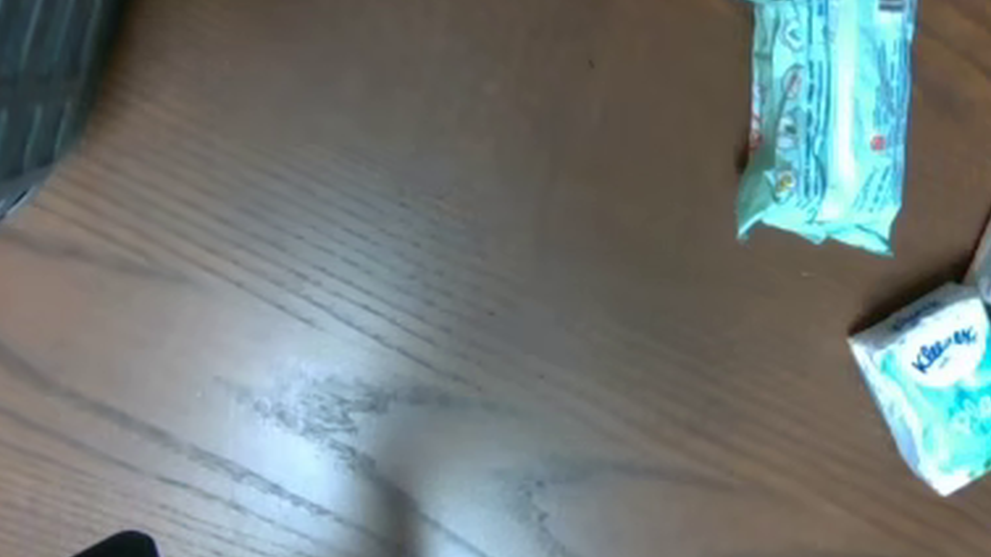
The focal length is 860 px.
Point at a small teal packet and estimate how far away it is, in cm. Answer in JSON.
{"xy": [929, 356], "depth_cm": 34.0}
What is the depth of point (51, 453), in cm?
35.1
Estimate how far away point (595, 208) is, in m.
0.346
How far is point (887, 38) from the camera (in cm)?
30.7
